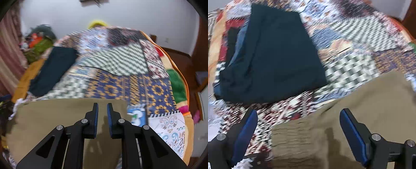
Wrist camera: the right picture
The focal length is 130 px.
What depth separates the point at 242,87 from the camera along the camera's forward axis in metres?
0.254

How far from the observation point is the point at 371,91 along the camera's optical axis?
21.4cm

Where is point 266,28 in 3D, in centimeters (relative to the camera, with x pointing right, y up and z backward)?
(-13.1, 16.1, -34.2)

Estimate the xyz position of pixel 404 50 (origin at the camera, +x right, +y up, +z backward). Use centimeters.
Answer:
(36.7, 12.3, -41.6)

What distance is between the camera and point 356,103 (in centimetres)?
19.2

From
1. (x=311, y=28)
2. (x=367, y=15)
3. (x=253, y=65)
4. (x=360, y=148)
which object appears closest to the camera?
(x=360, y=148)

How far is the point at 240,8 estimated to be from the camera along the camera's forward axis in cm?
42.2

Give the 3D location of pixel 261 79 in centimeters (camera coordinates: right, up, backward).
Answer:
(-11.3, 1.0, -27.9)

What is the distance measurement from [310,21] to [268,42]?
0.256 metres

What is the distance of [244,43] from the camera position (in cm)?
30.4

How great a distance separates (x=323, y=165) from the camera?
0.138 meters

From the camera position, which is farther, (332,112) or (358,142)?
(332,112)

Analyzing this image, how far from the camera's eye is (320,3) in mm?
520

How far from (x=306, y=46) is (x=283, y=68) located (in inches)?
3.95

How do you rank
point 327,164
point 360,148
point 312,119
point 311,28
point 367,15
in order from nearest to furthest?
1. point 360,148
2. point 327,164
3. point 312,119
4. point 311,28
5. point 367,15

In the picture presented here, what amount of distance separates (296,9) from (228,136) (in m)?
0.558

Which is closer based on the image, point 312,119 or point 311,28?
point 312,119

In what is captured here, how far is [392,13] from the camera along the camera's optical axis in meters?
1.726

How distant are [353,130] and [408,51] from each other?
50.9 cm

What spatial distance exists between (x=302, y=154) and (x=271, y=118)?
5.54 inches

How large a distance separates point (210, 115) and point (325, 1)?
2.086ft

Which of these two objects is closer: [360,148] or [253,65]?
[360,148]

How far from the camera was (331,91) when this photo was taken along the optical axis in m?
0.251
